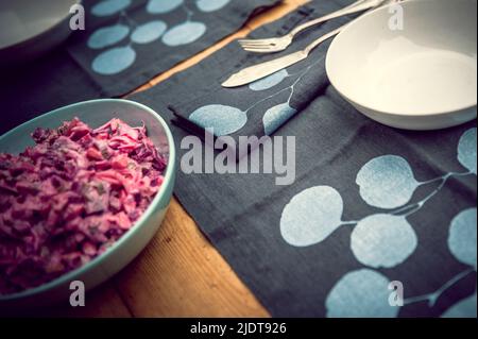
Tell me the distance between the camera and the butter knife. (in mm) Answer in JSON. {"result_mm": 620}
